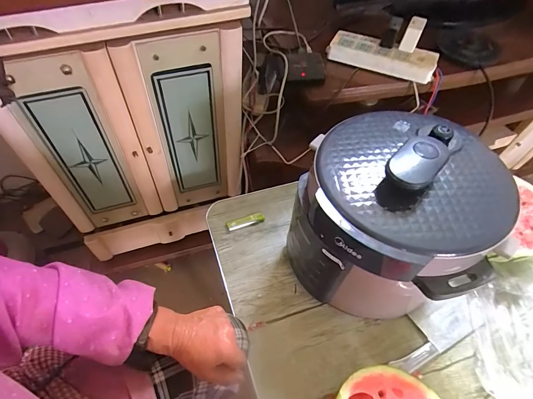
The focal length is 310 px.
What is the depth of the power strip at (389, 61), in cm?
69.5
